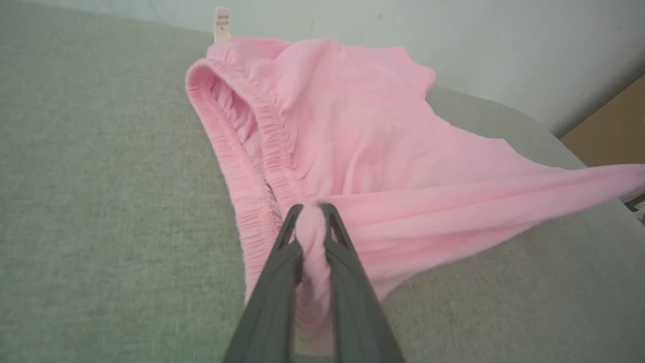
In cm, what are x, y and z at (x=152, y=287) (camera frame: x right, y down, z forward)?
(-7.3, 4.9, 10.8)

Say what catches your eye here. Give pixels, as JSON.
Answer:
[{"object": "white tag", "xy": [222, 24]}]

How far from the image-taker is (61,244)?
4.17 inches

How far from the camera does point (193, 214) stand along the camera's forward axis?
5.19 inches

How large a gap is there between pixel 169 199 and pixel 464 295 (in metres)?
0.19

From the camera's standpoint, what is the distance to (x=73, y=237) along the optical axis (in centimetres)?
10.9

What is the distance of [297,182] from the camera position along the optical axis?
150 millimetres

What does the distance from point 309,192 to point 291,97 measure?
7.9 centimetres

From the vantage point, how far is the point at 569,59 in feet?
2.08

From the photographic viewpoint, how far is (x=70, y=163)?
12.8 centimetres

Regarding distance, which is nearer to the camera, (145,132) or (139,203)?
(139,203)

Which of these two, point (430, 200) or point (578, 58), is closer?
point (430, 200)

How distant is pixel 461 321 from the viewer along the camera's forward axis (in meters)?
0.15

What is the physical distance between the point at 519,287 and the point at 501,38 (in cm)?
60.4

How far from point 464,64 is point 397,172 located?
569 millimetres

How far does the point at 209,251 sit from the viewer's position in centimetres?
12.4

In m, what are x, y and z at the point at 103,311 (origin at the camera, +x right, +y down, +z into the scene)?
(-0.088, 0.056, 0.098)

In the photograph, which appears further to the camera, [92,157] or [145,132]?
[145,132]
